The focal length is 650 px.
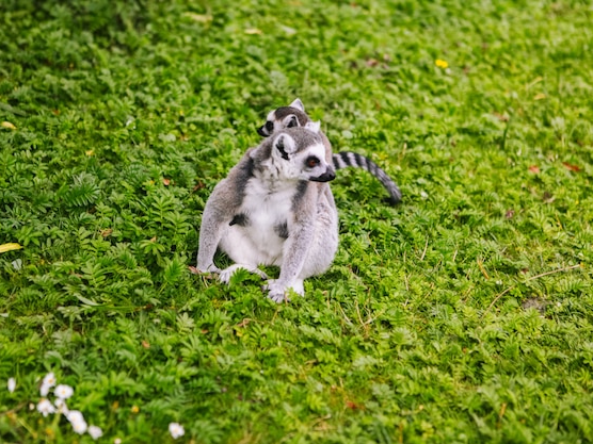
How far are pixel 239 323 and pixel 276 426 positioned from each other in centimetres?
87

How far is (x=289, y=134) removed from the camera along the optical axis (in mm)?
4434

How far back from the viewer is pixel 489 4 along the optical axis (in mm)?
9469

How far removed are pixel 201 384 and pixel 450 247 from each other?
8.41 feet

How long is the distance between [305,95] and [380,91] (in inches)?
36.2

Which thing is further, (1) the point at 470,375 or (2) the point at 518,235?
(2) the point at 518,235

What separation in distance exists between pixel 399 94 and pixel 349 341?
3.91 metres

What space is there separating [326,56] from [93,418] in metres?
5.49

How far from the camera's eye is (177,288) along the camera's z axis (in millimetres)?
4480

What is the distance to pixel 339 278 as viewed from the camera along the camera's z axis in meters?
4.99

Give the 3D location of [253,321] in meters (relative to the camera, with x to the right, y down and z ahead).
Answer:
(-0.29, 0.67, 4.38)

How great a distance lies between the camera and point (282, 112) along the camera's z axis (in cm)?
510

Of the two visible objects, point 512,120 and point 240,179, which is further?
point 512,120

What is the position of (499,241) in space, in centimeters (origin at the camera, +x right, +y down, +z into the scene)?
(176, 17, 561)

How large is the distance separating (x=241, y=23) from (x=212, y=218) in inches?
167

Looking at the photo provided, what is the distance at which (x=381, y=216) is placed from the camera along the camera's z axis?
566 cm

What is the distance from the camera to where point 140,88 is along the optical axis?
6621mm

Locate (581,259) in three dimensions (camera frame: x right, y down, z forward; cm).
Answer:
(242, 32, 547)

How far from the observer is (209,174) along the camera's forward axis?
5.71 metres

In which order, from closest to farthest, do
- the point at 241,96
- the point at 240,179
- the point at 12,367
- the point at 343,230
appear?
the point at 12,367, the point at 240,179, the point at 343,230, the point at 241,96

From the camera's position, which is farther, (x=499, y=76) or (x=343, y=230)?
(x=499, y=76)

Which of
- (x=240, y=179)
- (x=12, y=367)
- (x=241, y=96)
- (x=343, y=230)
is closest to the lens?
(x=12, y=367)

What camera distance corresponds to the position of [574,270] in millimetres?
5363
